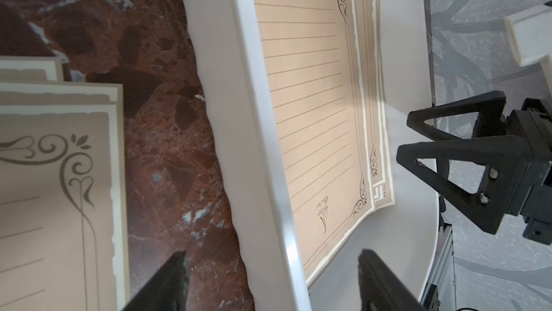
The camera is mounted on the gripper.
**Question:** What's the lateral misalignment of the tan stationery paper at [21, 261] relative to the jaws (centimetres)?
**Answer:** left by 9.9 centimetres

